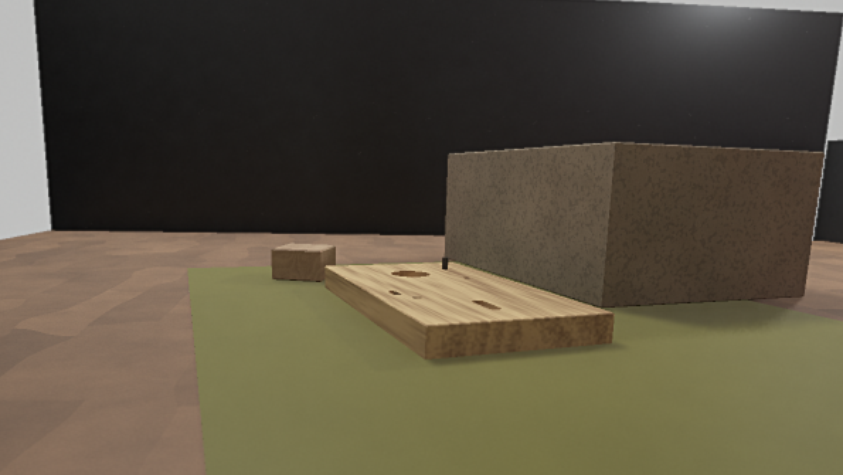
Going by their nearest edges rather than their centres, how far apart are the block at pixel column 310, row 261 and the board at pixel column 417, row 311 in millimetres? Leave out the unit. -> 21
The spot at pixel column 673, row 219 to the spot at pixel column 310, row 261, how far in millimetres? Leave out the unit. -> 241
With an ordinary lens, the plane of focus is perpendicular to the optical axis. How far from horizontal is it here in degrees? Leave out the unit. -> 85
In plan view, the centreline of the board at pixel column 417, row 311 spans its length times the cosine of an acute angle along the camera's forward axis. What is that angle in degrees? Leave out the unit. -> 23
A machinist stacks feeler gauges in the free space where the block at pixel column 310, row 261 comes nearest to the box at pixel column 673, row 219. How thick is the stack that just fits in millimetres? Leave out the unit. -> 127
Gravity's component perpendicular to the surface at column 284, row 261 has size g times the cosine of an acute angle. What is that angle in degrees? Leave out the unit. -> 90
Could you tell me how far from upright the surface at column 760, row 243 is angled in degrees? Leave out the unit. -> 0
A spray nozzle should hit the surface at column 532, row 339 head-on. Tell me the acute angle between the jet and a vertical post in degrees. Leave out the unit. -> 90
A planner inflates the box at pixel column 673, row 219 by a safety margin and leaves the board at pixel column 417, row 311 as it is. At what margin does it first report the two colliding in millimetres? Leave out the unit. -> 49
